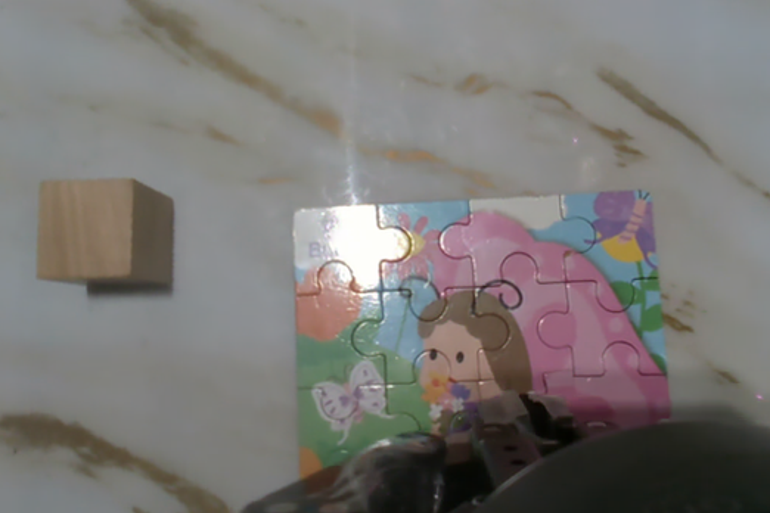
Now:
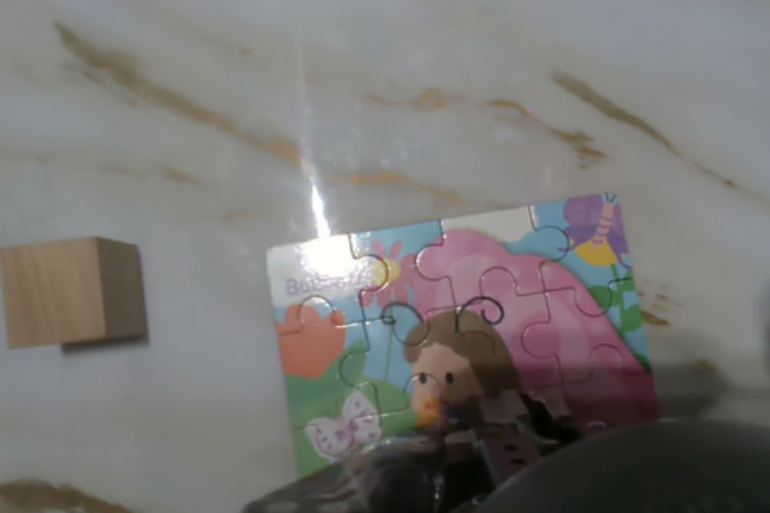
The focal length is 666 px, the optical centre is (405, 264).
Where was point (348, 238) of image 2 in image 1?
[376, 208]
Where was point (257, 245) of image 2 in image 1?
[287, 208]
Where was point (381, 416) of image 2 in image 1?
[387, 387]
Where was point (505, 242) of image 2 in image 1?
[531, 228]
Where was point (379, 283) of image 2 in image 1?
[401, 256]
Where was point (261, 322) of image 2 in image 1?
[282, 283]
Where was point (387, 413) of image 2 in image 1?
[393, 385]
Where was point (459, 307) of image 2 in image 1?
[478, 288]
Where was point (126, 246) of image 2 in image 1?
[161, 197]
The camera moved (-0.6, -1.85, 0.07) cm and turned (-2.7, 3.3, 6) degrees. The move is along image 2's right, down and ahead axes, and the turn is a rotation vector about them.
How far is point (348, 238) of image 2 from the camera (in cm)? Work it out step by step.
Match in image 1: (376, 208)
Lens distortion: small
Without the rotation = (376, 208) rotated by (2.7, -3.3, -6) degrees = (330, 181)
Disparity in y = 181 - 238 = -57 px
Pixels from centre = 181 - 264 = -83 px
Depth = (focal length · move down - pixels from centre · move ahead) / disparity = (666 · (-1.85) - (-83) · 0.07) / (-57) = (-1232.1 - (-5.81)) / (-57) = -1226.29 / (-57) = 21.5 cm
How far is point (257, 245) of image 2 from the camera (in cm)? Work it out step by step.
Match in image 1: (287, 208)
Lens distortion: small
Without the rotation = (287, 208) rotated by (2.7, -3.3, -6) degrees = (239, 190)
Disparity in y = 190 - 245 = -55 px
Pixels from centre = 190 - 264 = -74 px
Depth = (focal length · move down - pixels from centre · move ahead) / disparity = (666 · (-1.85) - (-74) · 0.07) / (-55) = (-1232.1 - (-5.18)) / (-55) = -1226.92 / (-55) = 22.3 cm
